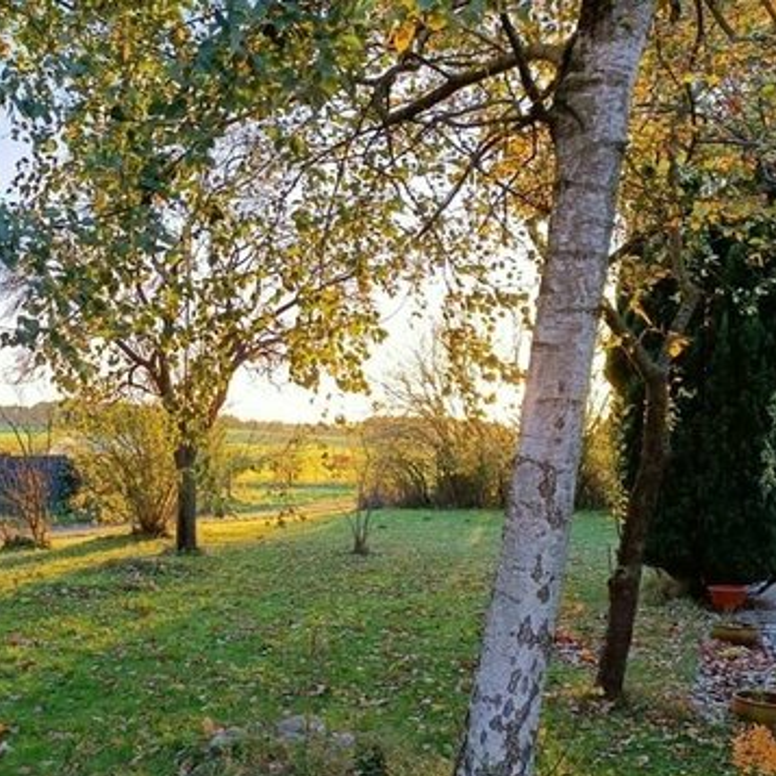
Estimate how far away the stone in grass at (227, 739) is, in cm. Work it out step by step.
Edges: (207, 744), (246, 731)
True span ≈ 21.7 cm
Apparent span = sqrt((246 - 207)^2 + (744 - 731)^2) = 41 px
Focal length ≈ 910 px
Depth = focal length * true span / apparent span = 910 * 21.7 / 41 = 481.6 cm
